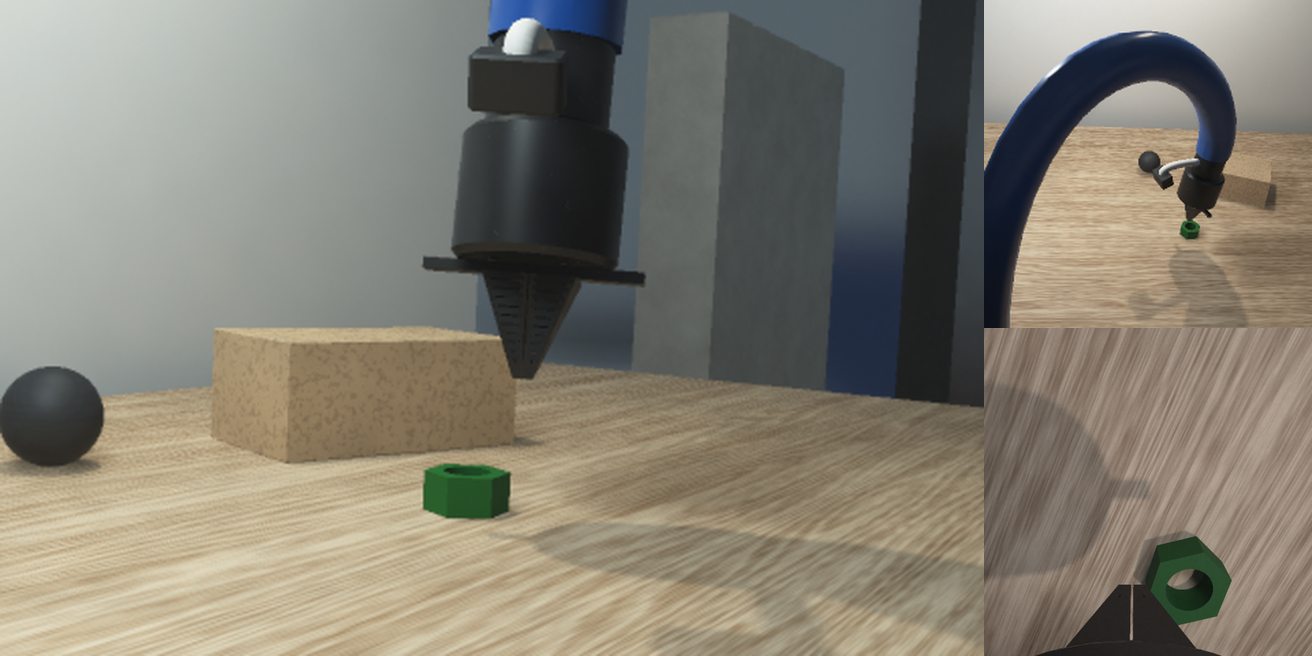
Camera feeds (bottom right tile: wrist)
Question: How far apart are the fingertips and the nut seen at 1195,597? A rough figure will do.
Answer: The distance separating the nut seen at 1195,597 from the fingertips is 3 inches.

